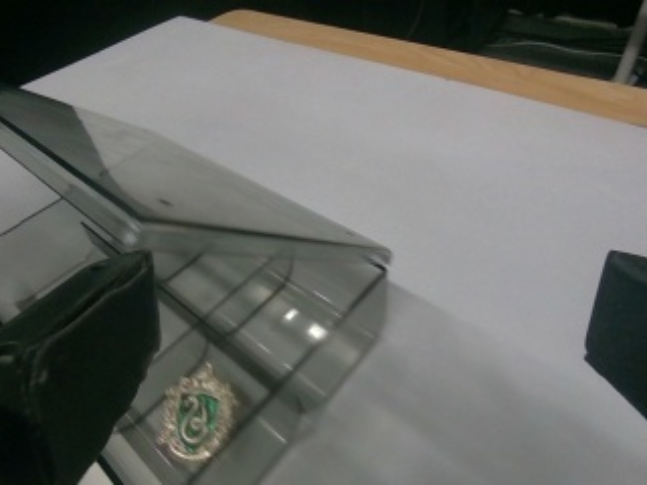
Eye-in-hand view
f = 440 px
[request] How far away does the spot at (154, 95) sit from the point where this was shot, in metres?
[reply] It's roughly 0.427 m from the lens.
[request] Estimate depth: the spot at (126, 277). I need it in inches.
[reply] I'd estimate 2.9 in.
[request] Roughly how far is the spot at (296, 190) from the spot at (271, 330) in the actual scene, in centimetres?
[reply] Roughly 11.1 cm.
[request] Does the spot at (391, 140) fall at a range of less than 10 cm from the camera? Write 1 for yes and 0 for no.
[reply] 0
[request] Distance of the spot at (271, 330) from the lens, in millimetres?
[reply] Approximately 223 mm.
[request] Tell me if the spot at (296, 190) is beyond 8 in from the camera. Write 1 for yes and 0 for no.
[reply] 1
